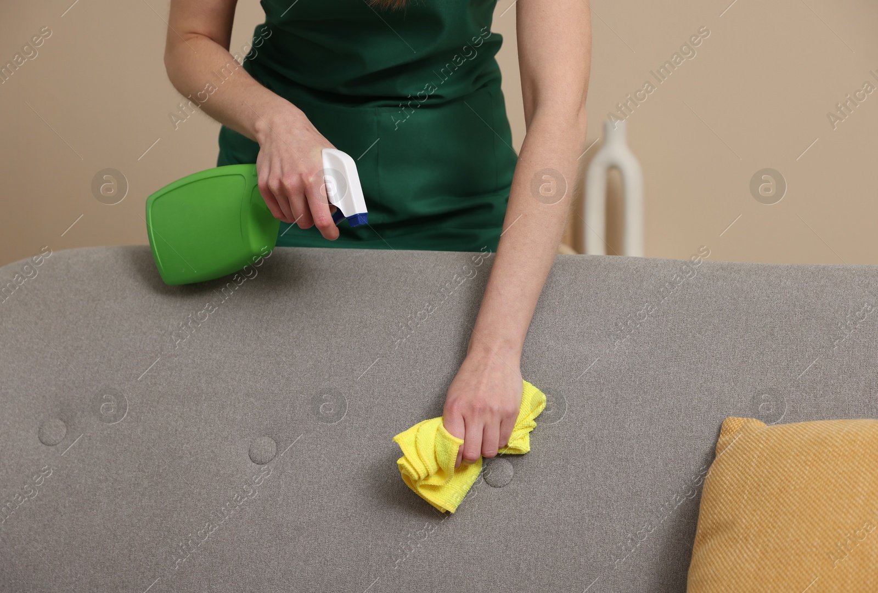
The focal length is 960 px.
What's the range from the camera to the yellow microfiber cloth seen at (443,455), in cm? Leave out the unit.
90.1

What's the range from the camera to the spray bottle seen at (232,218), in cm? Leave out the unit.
104.9

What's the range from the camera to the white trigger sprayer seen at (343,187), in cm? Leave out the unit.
91.9

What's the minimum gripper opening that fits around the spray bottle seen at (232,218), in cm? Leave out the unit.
11.2

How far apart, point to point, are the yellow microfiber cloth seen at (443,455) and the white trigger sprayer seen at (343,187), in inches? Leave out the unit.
10.7

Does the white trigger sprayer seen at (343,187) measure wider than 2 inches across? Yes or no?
no

